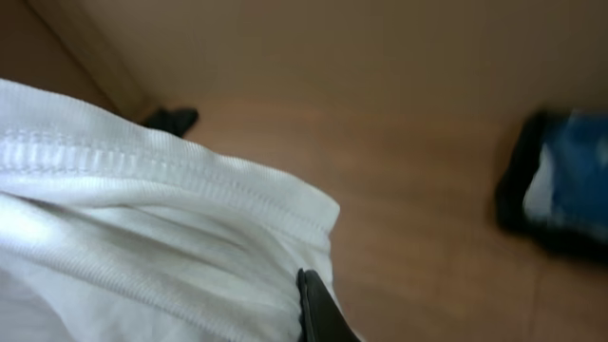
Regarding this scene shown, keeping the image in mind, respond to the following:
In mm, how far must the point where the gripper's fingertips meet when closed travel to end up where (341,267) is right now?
408

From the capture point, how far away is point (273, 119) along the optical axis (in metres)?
0.780

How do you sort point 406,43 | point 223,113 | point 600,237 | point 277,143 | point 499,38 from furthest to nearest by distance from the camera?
point 223,113, point 277,143, point 406,43, point 499,38, point 600,237

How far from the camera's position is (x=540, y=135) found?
0.494 meters

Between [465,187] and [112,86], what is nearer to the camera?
[465,187]

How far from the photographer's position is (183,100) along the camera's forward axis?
97.0cm

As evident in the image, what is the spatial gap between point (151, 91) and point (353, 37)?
0.741 meters

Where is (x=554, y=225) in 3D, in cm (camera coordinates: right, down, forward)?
(33.7, 7.4, 40.7)

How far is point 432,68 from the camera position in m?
0.552

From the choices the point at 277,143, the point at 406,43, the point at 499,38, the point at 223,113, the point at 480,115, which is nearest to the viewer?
the point at 499,38

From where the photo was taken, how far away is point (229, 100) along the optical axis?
88.4 centimetres

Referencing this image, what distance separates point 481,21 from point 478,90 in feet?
0.444

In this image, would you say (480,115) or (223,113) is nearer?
(480,115)

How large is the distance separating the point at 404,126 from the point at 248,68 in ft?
1.280

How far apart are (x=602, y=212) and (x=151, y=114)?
103.6 cm

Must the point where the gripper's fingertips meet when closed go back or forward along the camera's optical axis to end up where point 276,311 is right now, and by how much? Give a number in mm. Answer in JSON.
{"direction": "back", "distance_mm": 29}

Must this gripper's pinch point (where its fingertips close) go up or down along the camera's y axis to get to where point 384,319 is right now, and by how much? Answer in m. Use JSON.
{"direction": "down", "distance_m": 0.169}

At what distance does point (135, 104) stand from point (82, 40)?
0.733 ft

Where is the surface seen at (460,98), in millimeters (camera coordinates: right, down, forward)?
(301, -135, 580)

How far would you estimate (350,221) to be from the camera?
52.9 centimetres

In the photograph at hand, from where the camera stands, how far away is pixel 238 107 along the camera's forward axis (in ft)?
2.816

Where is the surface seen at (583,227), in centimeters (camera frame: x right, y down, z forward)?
(33.6, 6.9, 36.3)

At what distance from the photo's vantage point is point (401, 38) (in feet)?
1.734

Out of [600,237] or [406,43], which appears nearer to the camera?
[600,237]

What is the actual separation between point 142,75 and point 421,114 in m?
0.825

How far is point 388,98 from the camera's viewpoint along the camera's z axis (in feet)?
2.135

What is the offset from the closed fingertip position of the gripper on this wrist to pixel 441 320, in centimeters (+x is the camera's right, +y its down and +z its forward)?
(18.3, 16.2, 30.3)
